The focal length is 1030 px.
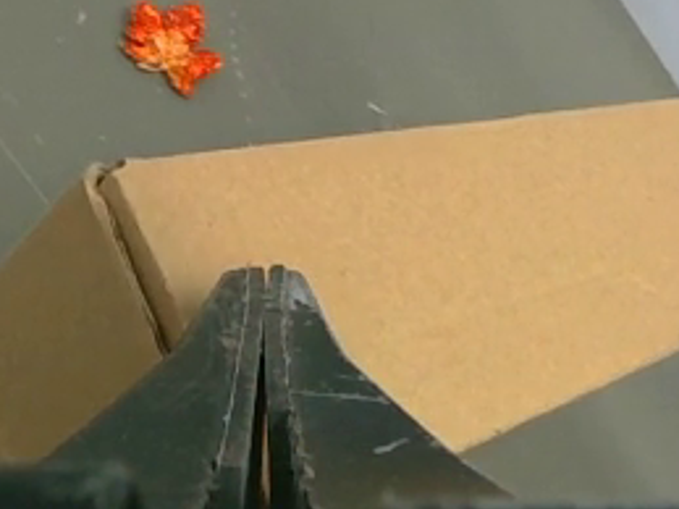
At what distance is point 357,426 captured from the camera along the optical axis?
92mm

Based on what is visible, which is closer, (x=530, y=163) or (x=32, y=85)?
(x=530, y=163)

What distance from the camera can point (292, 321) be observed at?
12.4cm

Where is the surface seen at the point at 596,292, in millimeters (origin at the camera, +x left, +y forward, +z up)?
(-53, 219, -7)

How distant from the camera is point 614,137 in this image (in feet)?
0.840

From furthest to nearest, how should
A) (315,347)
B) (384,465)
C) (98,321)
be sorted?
(98,321) → (315,347) → (384,465)

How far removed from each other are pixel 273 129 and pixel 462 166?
0.851ft

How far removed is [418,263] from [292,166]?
1.15 inches

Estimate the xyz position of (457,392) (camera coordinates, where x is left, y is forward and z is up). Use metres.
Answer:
(-0.020, 0.180, -0.023)

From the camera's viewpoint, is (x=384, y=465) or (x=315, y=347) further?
(x=315, y=347)

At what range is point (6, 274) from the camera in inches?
6.88

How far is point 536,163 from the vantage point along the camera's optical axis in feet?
0.753

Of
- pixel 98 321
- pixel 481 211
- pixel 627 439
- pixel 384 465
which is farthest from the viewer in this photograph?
pixel 627 439

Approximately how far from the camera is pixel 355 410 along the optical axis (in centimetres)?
9.6

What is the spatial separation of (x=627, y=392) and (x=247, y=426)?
470mm

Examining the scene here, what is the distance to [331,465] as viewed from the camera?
8.2cm

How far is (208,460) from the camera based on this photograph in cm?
8.3

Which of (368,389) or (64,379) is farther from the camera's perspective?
(64,379)

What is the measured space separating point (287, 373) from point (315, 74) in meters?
0.407

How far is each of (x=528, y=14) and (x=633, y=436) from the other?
0.934 feet

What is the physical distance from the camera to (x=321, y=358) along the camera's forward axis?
0.110m

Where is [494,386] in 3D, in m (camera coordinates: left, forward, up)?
(-0.027, 0.186, -0.023)

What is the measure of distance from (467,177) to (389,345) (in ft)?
0.167
